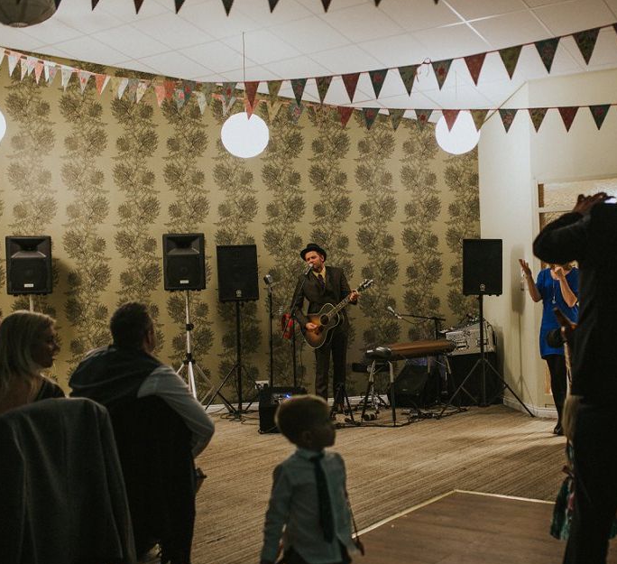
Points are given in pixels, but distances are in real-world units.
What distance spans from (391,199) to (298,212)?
1.04 metres

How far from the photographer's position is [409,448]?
17.5 ft

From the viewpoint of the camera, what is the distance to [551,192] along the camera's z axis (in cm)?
685

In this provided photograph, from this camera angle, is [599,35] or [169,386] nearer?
[169,386]

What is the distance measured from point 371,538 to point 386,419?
358cm

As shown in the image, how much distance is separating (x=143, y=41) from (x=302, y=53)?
1.28 m

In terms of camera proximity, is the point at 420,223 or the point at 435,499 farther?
the point at 420,223

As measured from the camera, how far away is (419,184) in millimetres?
8176

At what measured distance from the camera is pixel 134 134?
7289mm

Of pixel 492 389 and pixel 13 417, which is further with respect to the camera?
pixel 492 389

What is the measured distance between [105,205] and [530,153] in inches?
156

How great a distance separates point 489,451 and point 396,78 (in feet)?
11.3

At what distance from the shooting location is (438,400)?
7416 mm

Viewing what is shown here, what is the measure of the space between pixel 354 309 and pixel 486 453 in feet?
10.4

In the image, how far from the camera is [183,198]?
7.45 metres

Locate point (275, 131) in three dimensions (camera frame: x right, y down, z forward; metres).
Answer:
(-0.34, -1.56, 7.80)

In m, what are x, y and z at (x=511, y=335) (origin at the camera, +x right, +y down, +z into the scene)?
(2.01, 0.53, 7.46)

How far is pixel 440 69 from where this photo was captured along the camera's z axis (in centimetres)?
505

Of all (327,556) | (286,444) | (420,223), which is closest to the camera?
(327,556)

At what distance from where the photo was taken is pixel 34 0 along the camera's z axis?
10.9ft

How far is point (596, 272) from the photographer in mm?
1998

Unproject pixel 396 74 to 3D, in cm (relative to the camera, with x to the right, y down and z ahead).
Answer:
(78, -183, 666)

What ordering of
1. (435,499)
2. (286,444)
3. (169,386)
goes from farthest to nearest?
(286,444) → (435,499) → (169,386)
